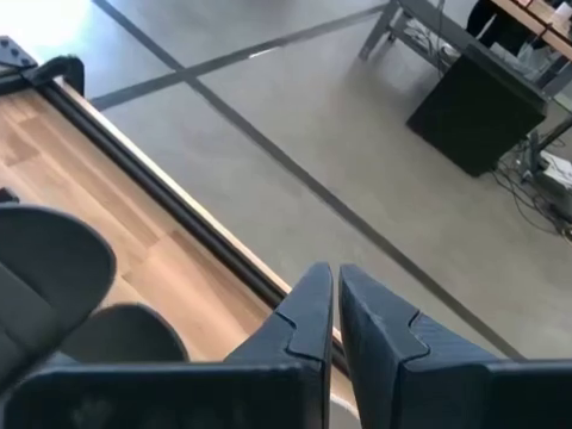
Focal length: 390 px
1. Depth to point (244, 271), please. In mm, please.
about 489 mm
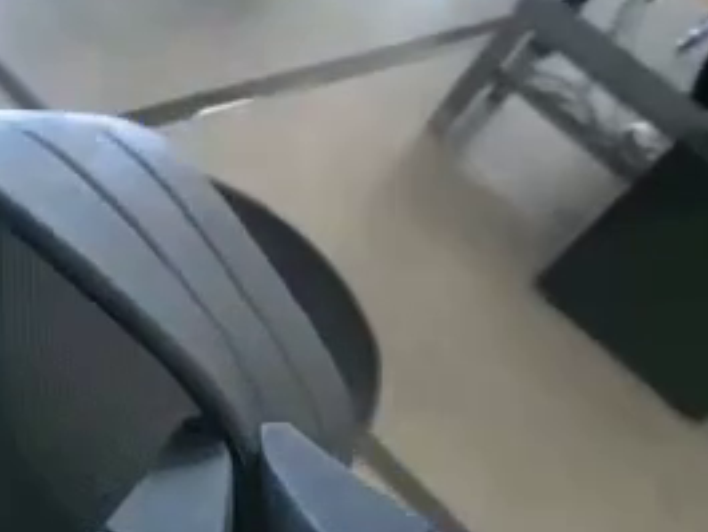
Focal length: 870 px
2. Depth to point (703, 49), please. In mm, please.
about 3106 mm
